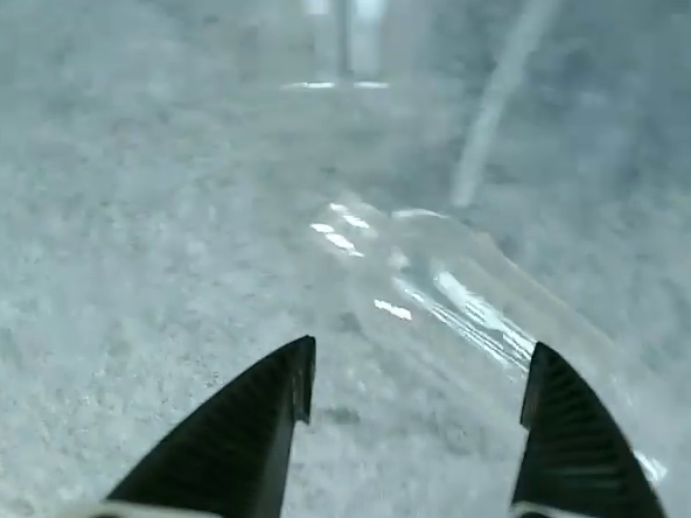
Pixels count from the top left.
* **which farther the surface at (351, 222) or the surface at (572, 400):** surface at (351, 222)
* **lens-to-surface at (348, 406) distance (centimeters):** 19.5
* **line length the surface at (351, 222) to the surface at (11, 163) (centimeters):** 11.8
* **est. distance the surface at (439, 337) to the surface at (70, 247) (centimeters):** 13.4
* **estimated 3D distance, the surface at (572, 400) to the surface at (562, 176) (centimeters):** 7.6
* **nearer of the surface at (562, 176) and the surface at (70, 247):** surface at (562, 176)
* **the surface at (11, 163) range from camera (centimeters):** 18.4
